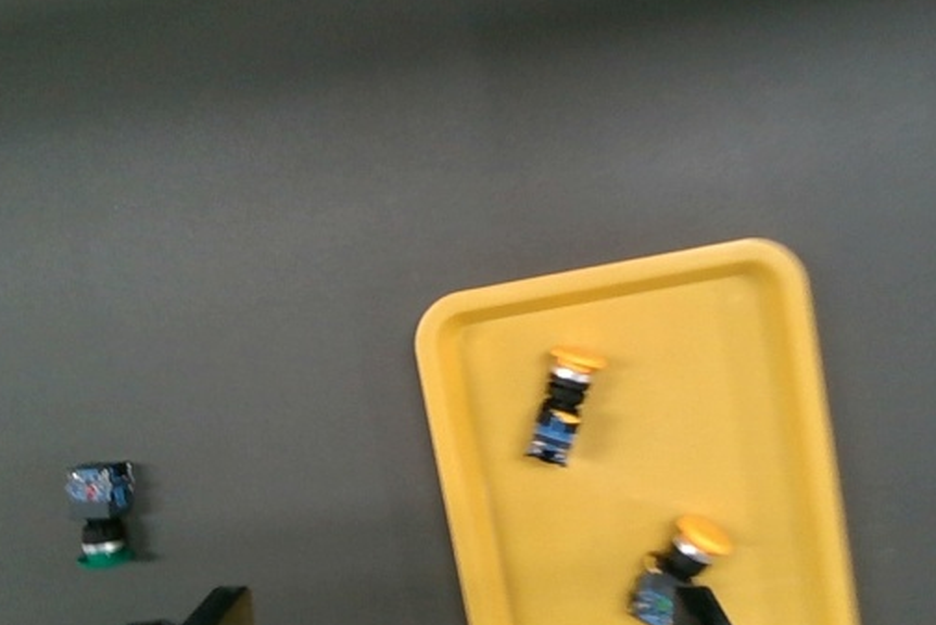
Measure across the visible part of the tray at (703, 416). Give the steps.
Real size ≈ 27.1 cm
Opposite edges: (450, 531), (835, 461)
Size in pixels = √((835 - 450)² + (531 - 461)²) = 391 px
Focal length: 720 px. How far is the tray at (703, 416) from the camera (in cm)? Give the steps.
Depth = focal length · real size / size in pixels = 720 · 27.1 / 391 = 49.9 cm
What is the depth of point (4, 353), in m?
0.571
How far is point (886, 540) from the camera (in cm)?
51.0
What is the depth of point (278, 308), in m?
0.541
